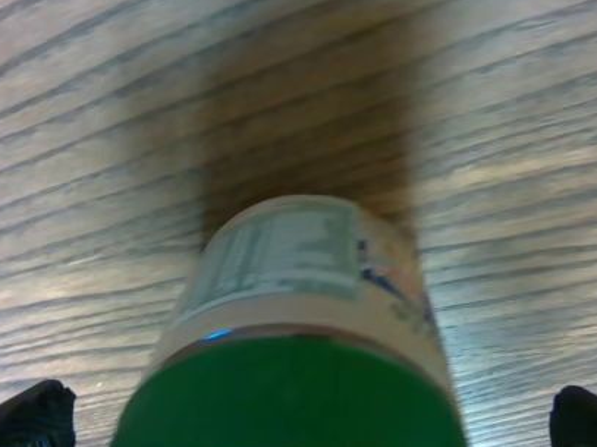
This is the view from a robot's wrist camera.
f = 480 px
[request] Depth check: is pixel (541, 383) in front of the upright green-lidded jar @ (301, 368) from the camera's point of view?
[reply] no
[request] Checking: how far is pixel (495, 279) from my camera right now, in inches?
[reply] 6 inches
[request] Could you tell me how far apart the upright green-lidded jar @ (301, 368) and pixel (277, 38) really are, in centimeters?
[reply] 8 centimeters
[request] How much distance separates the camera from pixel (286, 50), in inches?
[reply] 5 inches
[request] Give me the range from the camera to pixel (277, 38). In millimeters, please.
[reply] 115 millimeters
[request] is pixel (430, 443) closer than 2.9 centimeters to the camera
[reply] no
